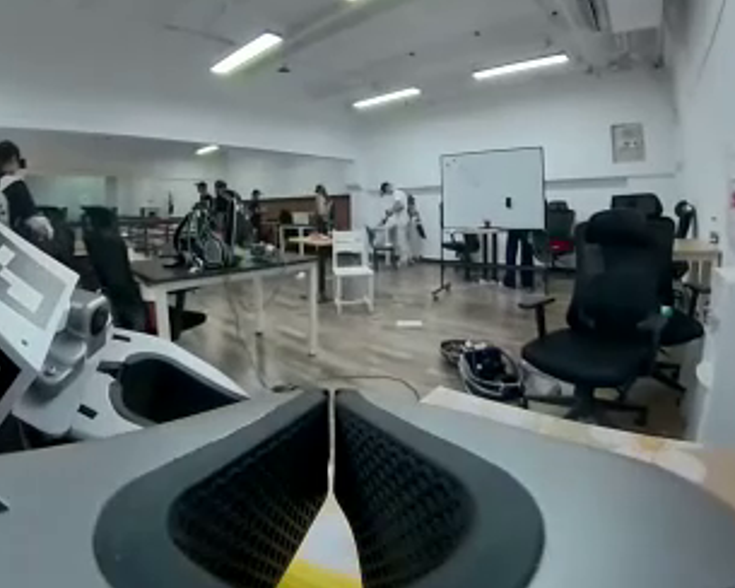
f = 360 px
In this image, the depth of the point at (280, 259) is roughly 247.5 centimeters.
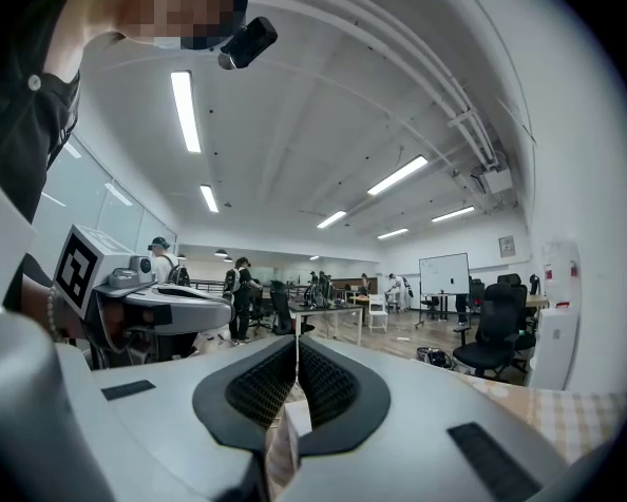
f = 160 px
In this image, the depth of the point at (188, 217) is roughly 438.1 centimeters.
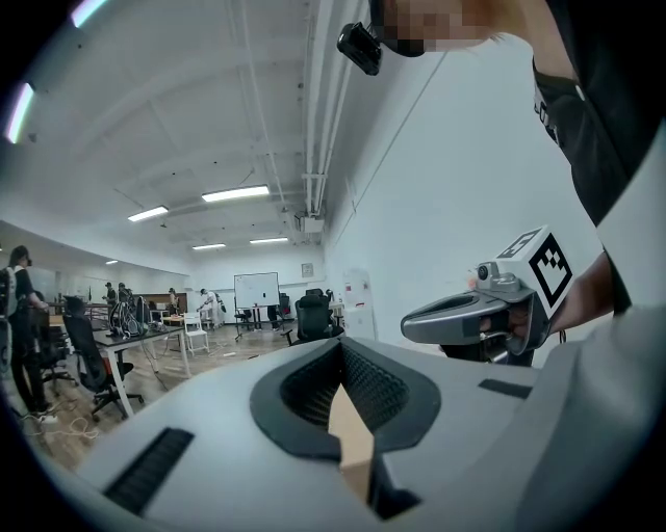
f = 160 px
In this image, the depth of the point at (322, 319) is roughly 212.9 centimeters.
